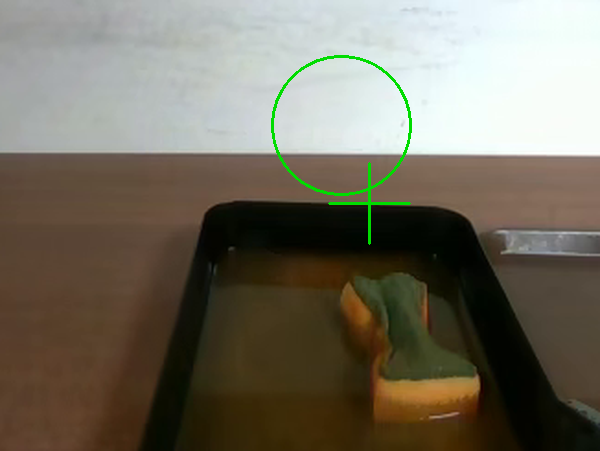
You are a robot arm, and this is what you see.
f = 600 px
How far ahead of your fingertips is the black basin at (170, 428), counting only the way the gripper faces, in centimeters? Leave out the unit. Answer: 15.4
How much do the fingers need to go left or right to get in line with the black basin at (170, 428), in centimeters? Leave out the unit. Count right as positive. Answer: -4.1
